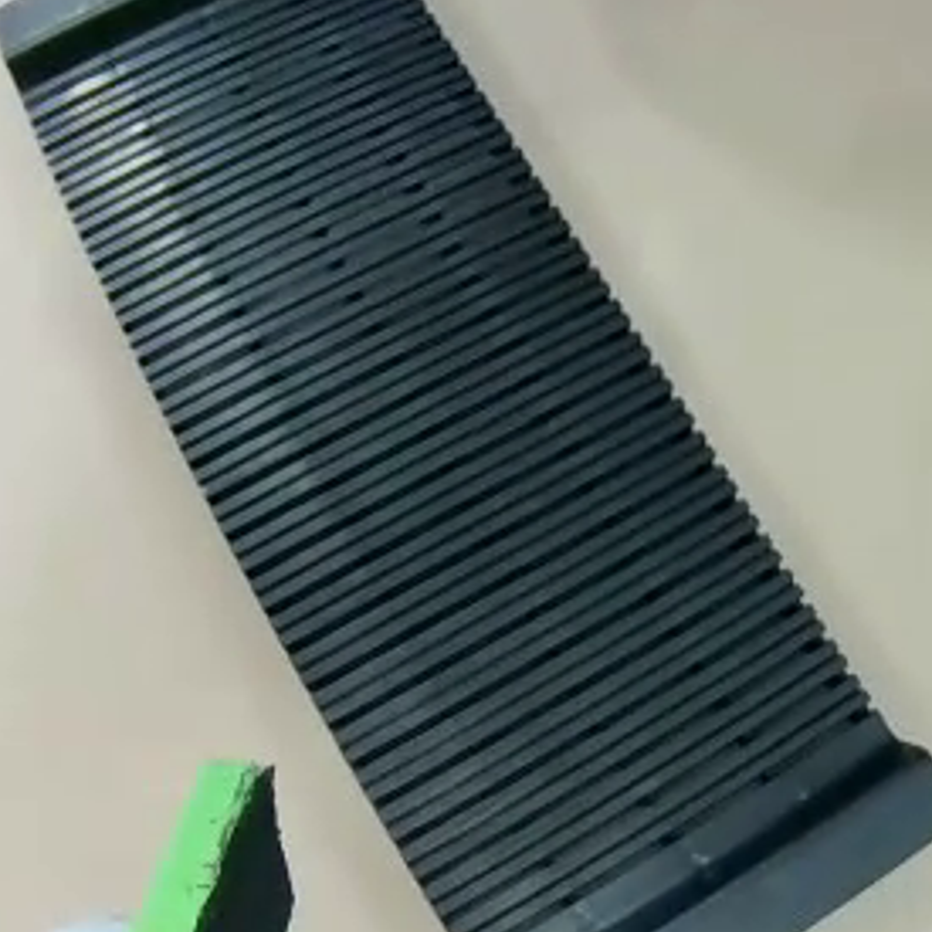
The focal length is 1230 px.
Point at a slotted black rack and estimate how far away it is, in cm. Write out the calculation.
Position in the image: (604, 726)
Opposite edges: (245, 570), (631, 329)
Size in the image = √((631 - 245)² + (570 - 329)²) = 455 px
Real size ≈ 17.5 cm
Distance from the camera = focal length × real size / size in the image = 1230 × 17.5 / 455 = 47.3 cm
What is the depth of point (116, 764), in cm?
42.2
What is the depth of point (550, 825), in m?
0.420
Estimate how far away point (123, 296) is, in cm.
45.7
